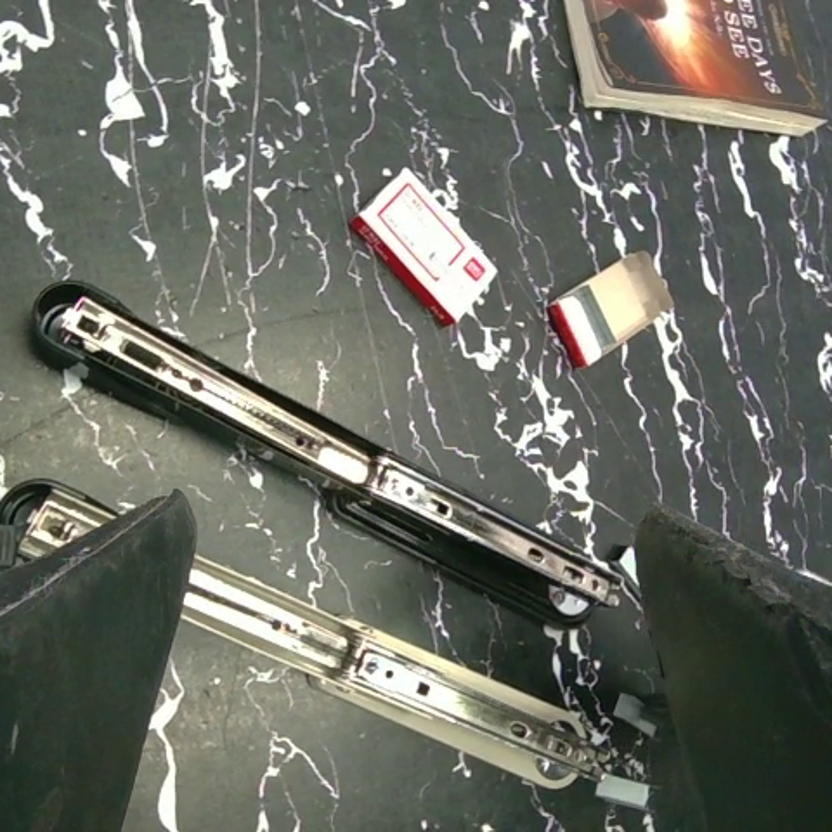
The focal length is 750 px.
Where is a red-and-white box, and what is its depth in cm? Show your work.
Position in the image: (415, 234)
Opposite edges: (378, 196), (475, 300)
Apparent span = √((475 - 378)² + (300 - 196)²) = 142 px
Real span ≈ 6.7 cm
Distance = focal length · real span / apparent span = 750 · 6.7 / 142 = 35.4 cm
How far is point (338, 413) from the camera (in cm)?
33.8
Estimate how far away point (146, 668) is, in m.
0.13
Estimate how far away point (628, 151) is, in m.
0.45
